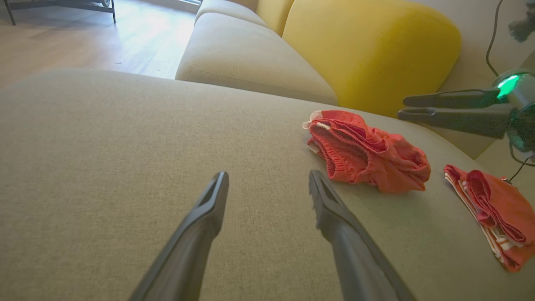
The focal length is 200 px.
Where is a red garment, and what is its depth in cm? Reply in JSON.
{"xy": [370, 156], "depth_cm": 24.9}
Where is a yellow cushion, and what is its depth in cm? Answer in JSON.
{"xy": [379, 45], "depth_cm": 66.6}
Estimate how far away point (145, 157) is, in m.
0.228
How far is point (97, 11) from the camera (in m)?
1.870
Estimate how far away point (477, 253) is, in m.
0.280
